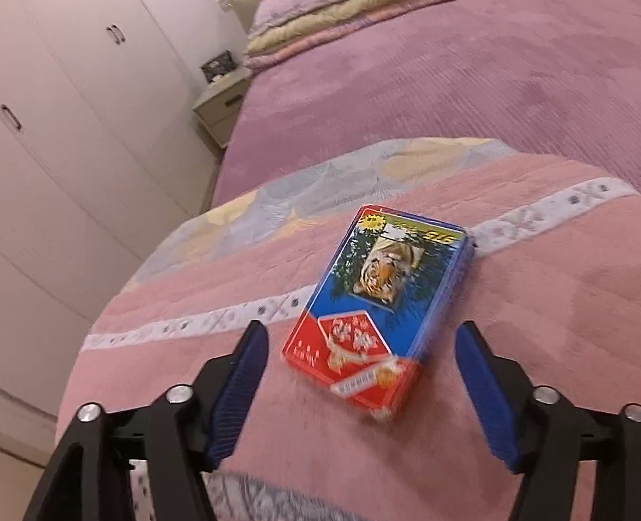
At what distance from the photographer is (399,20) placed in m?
0.94

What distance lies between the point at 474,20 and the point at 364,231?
1.00m

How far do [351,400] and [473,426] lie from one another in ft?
0.17

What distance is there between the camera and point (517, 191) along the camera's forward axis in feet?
0.50

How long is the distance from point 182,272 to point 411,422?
0.686 feet

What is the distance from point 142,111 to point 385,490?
1.79 m

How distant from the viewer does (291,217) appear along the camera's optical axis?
0.23 metres

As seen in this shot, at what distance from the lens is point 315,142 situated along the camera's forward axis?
26.02 inches

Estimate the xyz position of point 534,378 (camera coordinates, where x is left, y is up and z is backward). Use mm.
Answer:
(-84, -49, -109)

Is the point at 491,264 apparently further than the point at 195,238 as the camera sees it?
No

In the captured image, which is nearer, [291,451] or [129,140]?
[291,451]

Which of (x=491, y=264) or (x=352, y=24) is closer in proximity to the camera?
(x=491, y=264)

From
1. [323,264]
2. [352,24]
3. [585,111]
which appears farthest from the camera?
[352,24]

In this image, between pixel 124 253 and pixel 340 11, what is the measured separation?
124.0 centimetres

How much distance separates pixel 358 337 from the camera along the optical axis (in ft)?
0.45

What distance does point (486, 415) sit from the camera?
0.08m

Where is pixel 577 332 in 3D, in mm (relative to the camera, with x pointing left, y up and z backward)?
(-105, -32, -108)

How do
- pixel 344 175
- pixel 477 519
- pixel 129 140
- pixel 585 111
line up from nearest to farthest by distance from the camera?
1. pixel 477 519
2. pixel 344 175
3. pixel 585 111
4. pixel 129 140

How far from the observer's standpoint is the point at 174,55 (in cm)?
172.1

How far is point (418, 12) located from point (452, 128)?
80.2 centimetres

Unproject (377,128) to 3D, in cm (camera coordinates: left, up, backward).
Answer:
(-10.3, 24.9, -59.3)

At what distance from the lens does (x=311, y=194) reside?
0.24m

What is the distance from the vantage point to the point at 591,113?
0.38 meters
